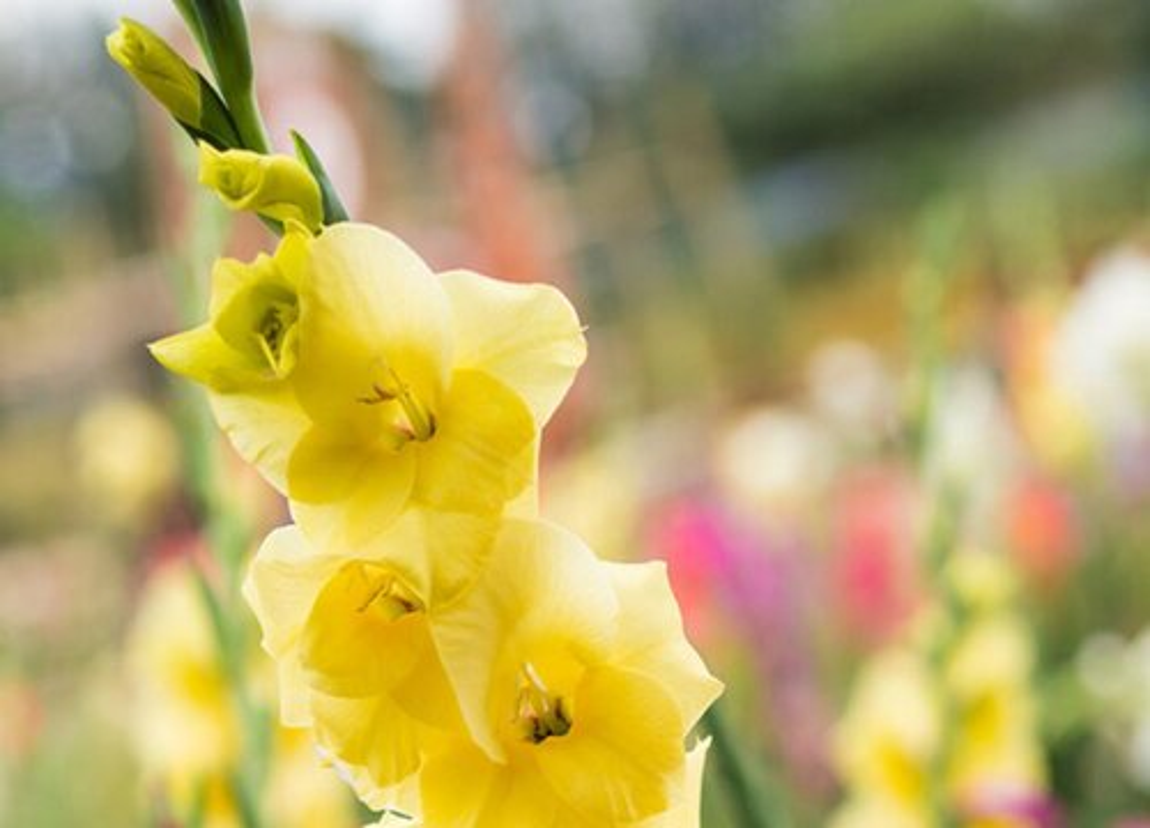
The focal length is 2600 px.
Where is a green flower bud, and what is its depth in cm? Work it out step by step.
Location: (263, 185)
Edges: (201, 159), (323, 208)
Size in pixels = √((323 − 201)² + (208 − 159)²) = 131 px
Physical size ≈ 3.6 cm
Distance = focal length × physical size ÷ size in pixels = 2600 × 3.6 ÷ 131 = 71.5 cm
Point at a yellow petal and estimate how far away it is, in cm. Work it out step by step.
Location: (523, 622)
Edges: (461, 709), (578, 539)
Size in pixels = √((578 − 461)² + (709 − 539)²) = 206 px
Physical size ≈ 5.9 cm
Distance = focal length × physical size ÷ size in pixels = 2600 × 5.9 ÷ 206 = 74.5 cm
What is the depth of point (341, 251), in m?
0.72
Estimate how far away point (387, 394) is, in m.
0.75
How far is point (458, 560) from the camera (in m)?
0.73
